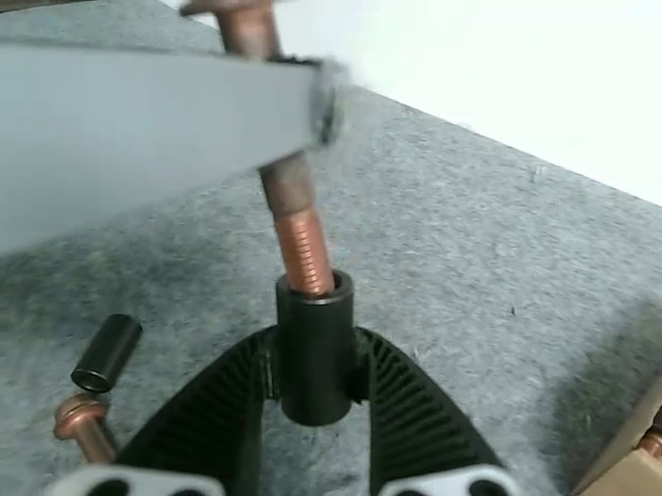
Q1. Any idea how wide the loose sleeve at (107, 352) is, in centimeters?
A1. Approximately 1.8 cm.

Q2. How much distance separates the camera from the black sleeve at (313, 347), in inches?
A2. Approximately 4.3 in.

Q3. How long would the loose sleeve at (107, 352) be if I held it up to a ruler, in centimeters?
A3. Approximately 3.8 cm.

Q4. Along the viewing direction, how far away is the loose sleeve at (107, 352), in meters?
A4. Approximately 0.209 m.

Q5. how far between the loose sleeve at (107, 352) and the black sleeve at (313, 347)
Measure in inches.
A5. Approximately 5.6 in.

